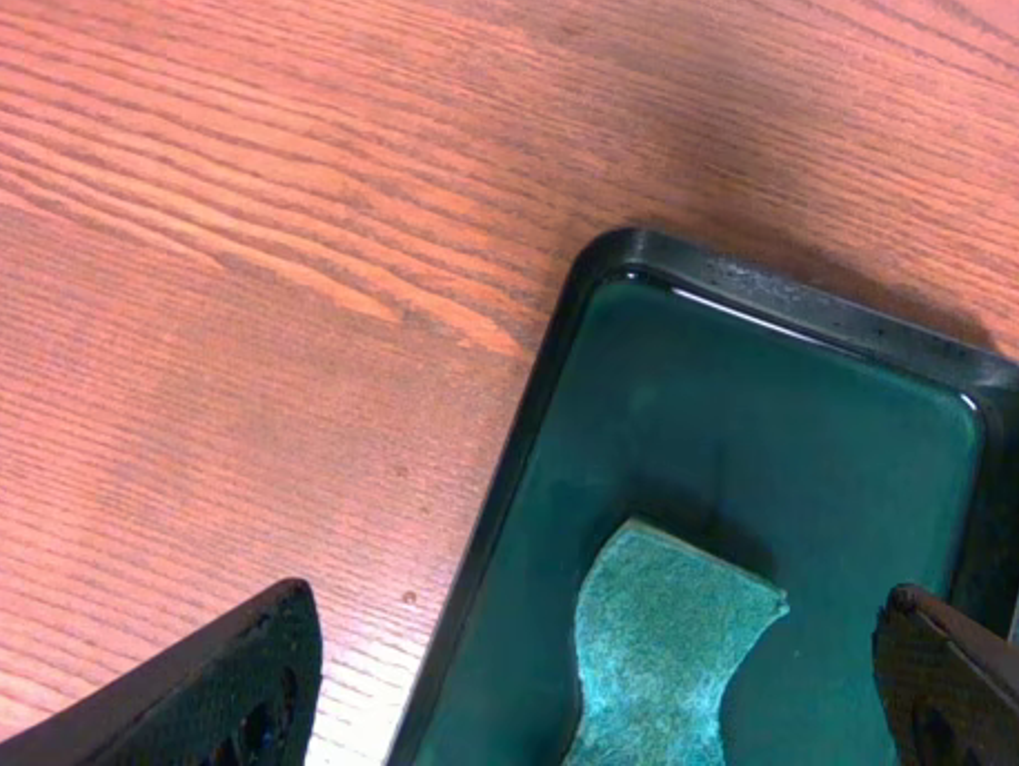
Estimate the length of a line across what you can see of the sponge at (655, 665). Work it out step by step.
True span: about 5.5 cm
Edges: (574, 631), (723, 694)
Apparent span = sqrt((723 - 574)^2 + (694 - 631)^2) = 162 px
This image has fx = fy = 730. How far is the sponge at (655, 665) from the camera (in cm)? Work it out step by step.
Depth = focal length * true span / apparent span = 730 * 5.5 / 162 = 24.8 cm
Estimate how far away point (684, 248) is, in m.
0.286
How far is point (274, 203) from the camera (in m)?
0.305
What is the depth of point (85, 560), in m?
0.272
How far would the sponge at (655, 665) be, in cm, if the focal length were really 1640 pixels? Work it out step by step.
Depth = focal length * true span / apparent span = 1640 * 5.5 / 162 = 55.7 cm
